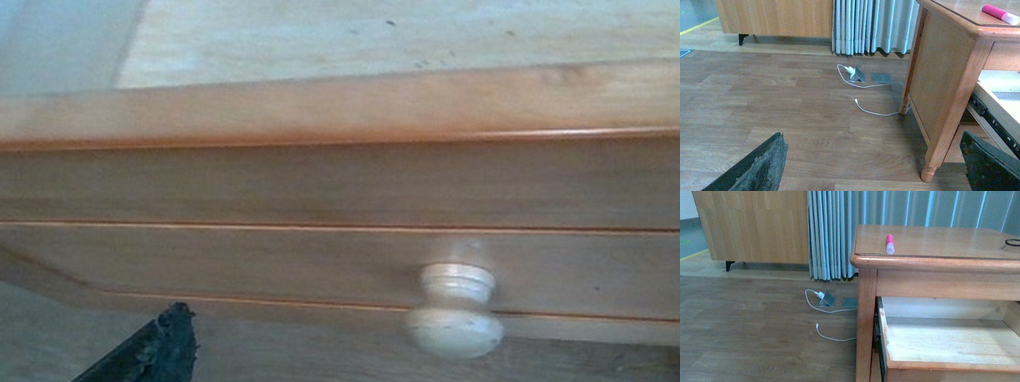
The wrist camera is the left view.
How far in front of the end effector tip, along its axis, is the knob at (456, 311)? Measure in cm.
4.9 centimetres
